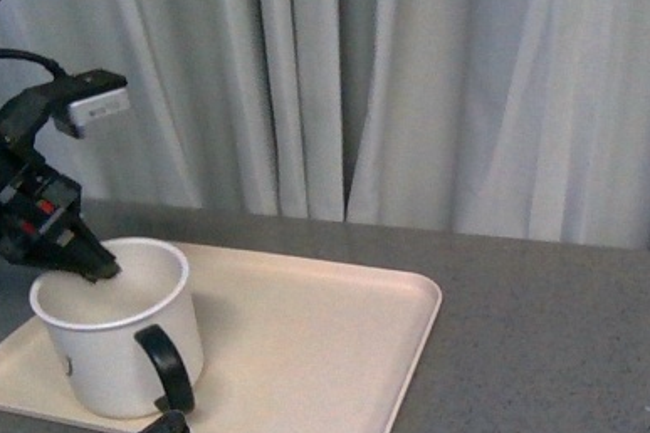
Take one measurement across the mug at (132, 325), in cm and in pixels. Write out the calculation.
Actual size ≈ 8.9 cm
Edge pixels: (60, 361), (191, 296)
Size in pixels = √((191 - 60)² + (361 - 296)²) = 146 px
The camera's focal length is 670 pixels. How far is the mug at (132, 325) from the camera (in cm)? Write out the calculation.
Depth = focal length · actual size / size in pixels = 670 · 8.9 / 146 = 40.8 cm
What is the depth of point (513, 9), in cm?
50.8
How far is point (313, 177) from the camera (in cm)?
66.4
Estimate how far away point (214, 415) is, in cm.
44.3
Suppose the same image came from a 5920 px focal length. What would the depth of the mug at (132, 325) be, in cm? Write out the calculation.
Depth = focal length · actual size / size in pixels = 5920 · 8.9 / 146 = 360.9 cm
